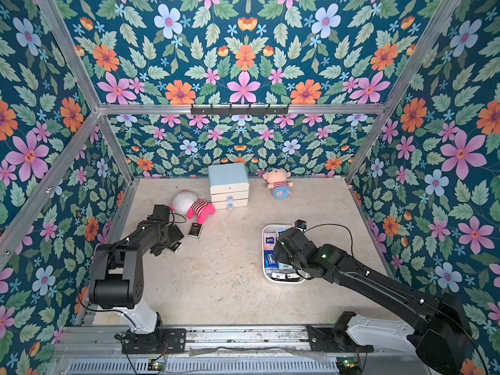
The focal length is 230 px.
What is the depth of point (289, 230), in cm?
64.6
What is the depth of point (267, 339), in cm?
76.3
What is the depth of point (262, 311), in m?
0.82
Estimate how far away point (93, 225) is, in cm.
96.6
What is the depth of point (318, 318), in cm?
80.3
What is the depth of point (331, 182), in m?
1.22
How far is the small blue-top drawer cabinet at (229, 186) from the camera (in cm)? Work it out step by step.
Edge pixels: (227, 163), (231, 208)
Actual size ≈ 21.1 cm
Size in pixels = sqrt((231 - 227)^2 + (208 - 163)^2) = 45 px
Depth = focal length * actual size / size in pixels = 230 * 21.1 / 45 = 107.8 cm
